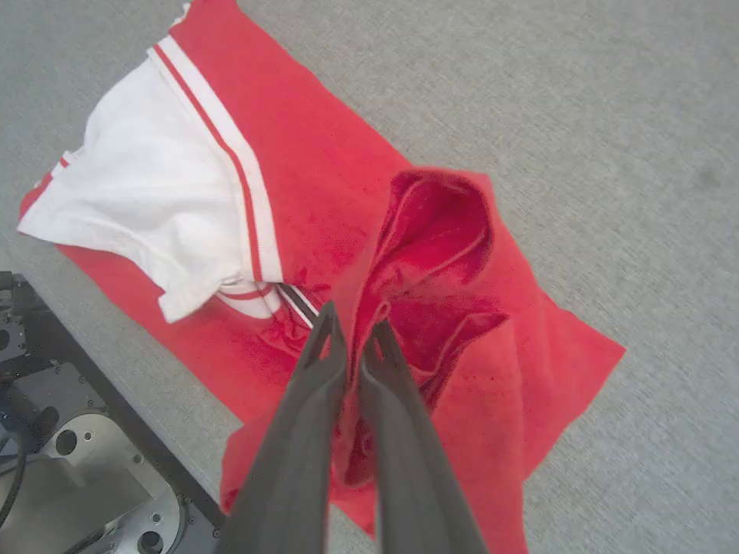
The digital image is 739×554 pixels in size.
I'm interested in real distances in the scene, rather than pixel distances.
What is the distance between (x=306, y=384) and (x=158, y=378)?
17.3 centimetres

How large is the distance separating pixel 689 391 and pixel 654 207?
0.290 ft

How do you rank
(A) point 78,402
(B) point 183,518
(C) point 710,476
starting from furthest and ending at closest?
1. (A) point 78,402
2. (B) point 183,518
3. (C) point 710,476

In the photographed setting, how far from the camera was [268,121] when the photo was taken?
0.650 ft

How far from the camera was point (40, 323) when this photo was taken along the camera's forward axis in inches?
16.10

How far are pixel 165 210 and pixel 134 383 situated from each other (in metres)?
0.108

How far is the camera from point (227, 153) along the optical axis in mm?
187

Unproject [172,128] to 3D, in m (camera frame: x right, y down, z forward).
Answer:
(-0.102, -0.078, 0.189)

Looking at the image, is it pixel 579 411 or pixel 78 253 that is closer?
pixel 579 411

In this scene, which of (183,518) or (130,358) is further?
(183,518)

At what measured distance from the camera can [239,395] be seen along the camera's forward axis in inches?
7.49

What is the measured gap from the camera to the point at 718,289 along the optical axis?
0.623ft

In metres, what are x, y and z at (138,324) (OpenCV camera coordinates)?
(-0.133, 0.027, 0.208)

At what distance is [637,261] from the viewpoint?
0.628ft

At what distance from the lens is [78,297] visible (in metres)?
0.216

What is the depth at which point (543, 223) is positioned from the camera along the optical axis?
194 millimetres

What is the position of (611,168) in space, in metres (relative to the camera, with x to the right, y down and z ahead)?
(0.122, -0.055, 0.201)

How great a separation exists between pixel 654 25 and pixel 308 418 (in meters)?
0.290

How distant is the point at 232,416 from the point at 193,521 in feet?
0.853

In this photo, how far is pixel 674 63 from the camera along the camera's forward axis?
0.714 ft

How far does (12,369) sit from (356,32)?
511mm

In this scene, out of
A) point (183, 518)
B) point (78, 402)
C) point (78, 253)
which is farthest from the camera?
point (78, 402)

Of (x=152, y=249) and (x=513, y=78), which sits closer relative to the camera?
(x=152, y=249)
